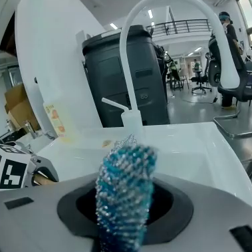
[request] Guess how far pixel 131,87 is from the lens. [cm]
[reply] 23.7 cm
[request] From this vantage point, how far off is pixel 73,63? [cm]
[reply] 52.3 cm
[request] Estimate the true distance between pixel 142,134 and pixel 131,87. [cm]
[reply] 14.1 cm
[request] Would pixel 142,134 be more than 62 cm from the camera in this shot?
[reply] no
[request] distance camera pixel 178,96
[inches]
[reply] 100.0 in
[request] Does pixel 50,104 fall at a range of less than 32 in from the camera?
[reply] yes
